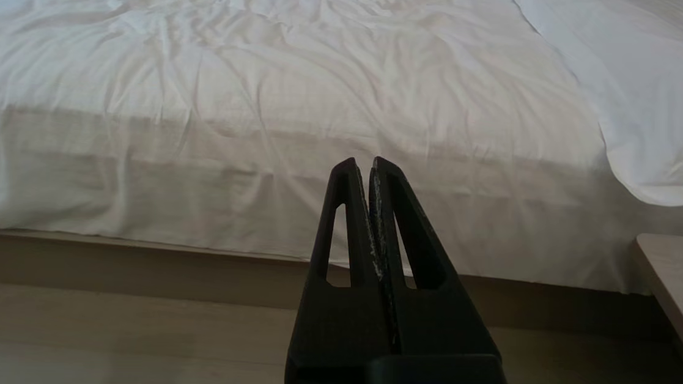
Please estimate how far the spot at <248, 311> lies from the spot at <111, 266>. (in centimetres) 30.8 centimetres
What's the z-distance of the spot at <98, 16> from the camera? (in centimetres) 63.5 centimetres
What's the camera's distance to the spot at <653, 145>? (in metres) 0.448 metres
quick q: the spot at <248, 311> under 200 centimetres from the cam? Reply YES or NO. YES
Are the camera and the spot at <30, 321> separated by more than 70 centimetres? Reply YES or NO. YES
